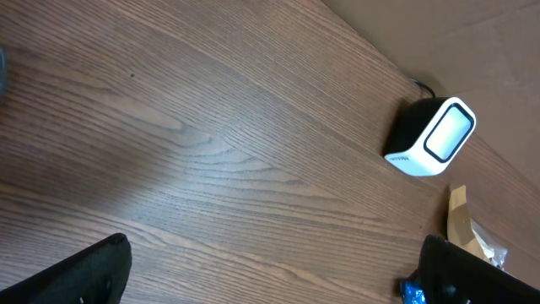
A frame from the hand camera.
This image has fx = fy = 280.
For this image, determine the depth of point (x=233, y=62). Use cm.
34.8
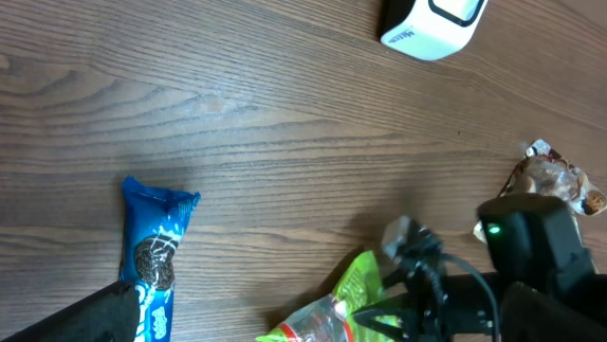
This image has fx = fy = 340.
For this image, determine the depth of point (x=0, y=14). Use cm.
24.7
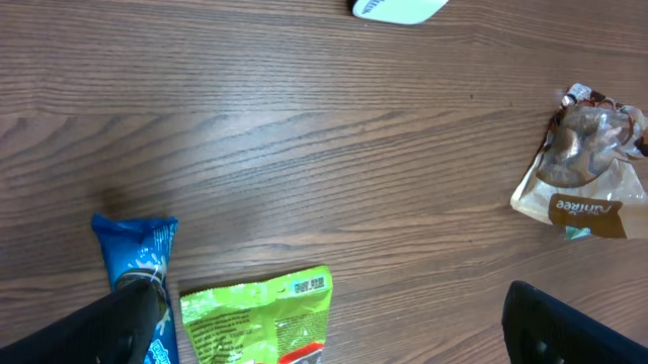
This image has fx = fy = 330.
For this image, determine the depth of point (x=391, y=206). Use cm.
36.8
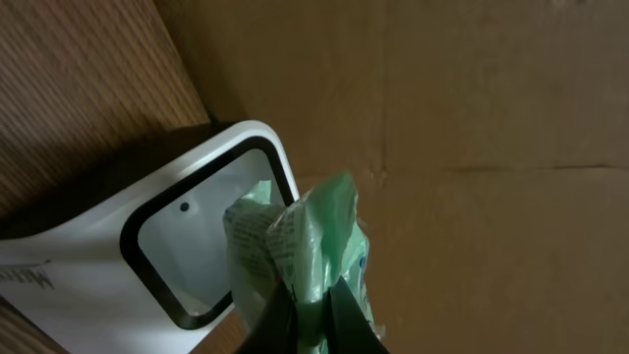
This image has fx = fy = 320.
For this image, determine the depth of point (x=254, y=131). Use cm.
15.8
